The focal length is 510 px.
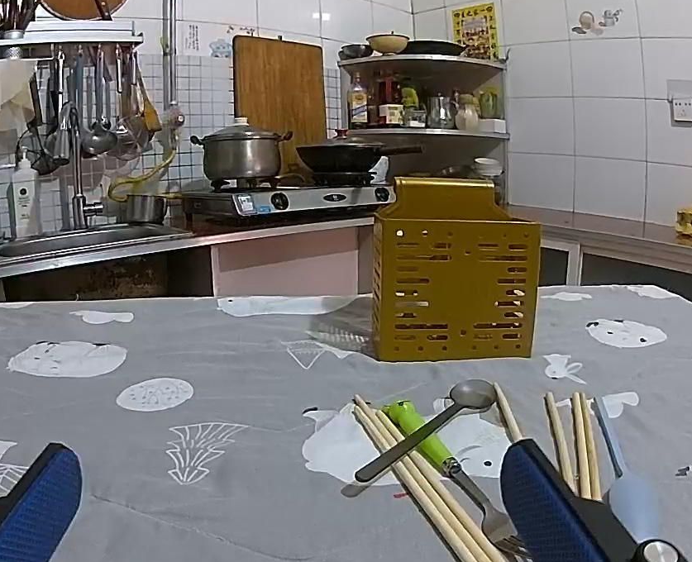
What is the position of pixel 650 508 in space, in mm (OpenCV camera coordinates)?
(178, 125, 233)

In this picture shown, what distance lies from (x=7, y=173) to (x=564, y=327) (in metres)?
1.562

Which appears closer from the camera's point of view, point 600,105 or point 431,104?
point 600,105

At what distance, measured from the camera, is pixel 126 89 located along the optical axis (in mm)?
1503

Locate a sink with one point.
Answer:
(90,241)

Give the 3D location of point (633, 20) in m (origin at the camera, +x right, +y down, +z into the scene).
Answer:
(1.167, -1.031, 1.601)

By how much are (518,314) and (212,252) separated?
94.2 cm

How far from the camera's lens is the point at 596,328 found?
0.538m

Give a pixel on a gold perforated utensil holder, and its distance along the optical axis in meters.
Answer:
(456,275), 0.450 meters

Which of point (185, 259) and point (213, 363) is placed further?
point (185, 259)

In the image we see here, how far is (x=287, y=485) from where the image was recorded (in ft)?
0.891

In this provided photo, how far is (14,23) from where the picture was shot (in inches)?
45.98

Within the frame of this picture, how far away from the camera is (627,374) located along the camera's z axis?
0.418 meters

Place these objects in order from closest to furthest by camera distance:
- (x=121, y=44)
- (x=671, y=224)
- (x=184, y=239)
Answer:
(x=184, y=239) < (x=121, y=44) < (x=671, y=224)

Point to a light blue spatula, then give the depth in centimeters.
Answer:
(630, 492), 24.6 centimeters

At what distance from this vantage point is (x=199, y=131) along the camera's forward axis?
5.748 ft

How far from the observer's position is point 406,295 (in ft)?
1.483

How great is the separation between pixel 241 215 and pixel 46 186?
0.678 m

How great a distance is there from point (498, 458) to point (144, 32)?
1763 mm

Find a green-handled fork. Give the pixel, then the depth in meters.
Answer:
[438, 454], 0.300 meters

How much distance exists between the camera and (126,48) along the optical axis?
4.779ft
